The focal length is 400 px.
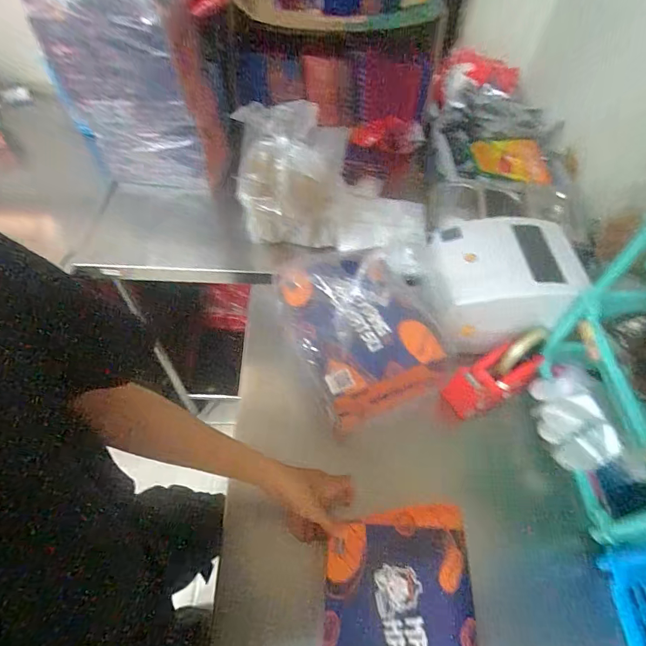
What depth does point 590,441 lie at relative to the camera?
1.805 ft

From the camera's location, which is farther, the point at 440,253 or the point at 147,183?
the point at 147,183

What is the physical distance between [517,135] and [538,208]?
0.261 m

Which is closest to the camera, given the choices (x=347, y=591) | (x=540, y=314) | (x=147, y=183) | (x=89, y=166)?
(x=347, y=591)

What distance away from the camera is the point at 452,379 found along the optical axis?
23.75 inches

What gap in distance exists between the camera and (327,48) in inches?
34.10

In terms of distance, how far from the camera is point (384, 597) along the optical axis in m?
0.451

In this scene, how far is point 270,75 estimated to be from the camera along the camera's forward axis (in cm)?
108.6

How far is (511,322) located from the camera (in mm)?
608

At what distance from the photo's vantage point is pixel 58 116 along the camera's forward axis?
103.5cm

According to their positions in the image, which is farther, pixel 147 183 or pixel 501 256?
pixel 147 183

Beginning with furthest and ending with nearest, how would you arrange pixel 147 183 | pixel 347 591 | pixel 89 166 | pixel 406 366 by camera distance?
pixel 89 166, pixel 147 183, pixel 406 366, pixel 347 591

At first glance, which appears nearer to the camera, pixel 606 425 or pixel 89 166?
pixel 606 425

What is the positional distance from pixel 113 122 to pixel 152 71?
5.28 inches

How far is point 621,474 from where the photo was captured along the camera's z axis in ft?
1.724

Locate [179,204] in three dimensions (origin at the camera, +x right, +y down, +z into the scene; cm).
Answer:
(-32.0, -26.4, 93.6)

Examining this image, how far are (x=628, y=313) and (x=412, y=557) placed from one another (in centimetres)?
43.8

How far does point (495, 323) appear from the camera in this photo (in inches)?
24.10

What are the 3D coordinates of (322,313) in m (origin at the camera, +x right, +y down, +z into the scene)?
(0.001, -0.012, 0.532)

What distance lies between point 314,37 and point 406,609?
3.370ft

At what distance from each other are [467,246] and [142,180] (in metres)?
0.689

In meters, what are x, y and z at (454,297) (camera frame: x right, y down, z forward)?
(0.197, -0.037, 0.590)

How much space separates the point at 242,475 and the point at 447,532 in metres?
0.260
